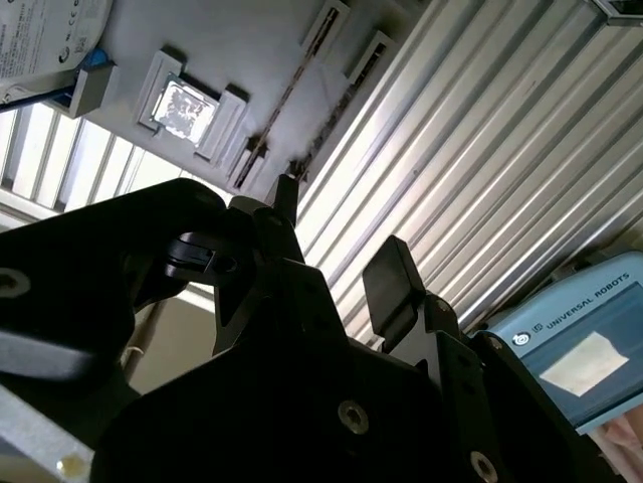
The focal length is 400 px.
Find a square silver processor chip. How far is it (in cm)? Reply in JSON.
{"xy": [184, 111], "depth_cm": 27.3}
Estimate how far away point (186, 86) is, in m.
0.27
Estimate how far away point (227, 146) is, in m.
0.29
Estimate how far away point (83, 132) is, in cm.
29.5
